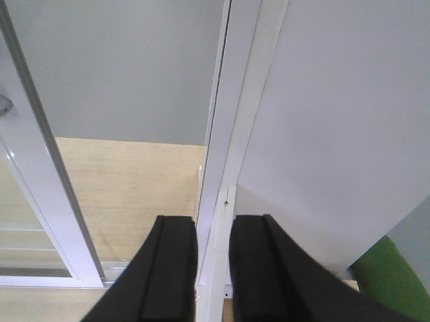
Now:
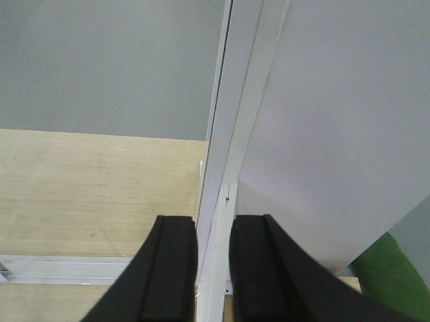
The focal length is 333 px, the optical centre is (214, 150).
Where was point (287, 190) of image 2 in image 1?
[285, 194]
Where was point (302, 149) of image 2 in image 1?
[300, 153]
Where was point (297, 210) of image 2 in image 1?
[296, 214]
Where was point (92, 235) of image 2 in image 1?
[91, 239]
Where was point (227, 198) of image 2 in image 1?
[226, 202]
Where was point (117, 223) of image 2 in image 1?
[116, 227]
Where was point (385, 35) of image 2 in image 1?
[379, 41]
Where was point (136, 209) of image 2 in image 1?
[135, 214]
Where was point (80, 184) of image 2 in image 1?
[79, 189]
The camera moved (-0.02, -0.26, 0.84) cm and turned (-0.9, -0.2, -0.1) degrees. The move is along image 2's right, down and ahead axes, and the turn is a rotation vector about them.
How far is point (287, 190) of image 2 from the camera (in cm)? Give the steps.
Same point in image 1: (285, 194)
Lens distortion: small
With the camera's turn undone = (285, 194) rotated by (0.9, 0.2, 0.1) degrees = (286, 189)
Disparity in x = 286 - 287 = -1 px, too small to triangulate
Estimated depth ≈ 62.3 cm
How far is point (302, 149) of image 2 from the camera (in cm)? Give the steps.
Same point in image 1: (300, 153)
Lens distortion: small
With the camera's turn undone = (300, 153) rotated by (0.9, 0.2, 0.1) degrees = (301, 148)
Disparity in x = 301 - 302 = -1 px, too small to triangulate
Estimated depth ≈ 53.4 cm
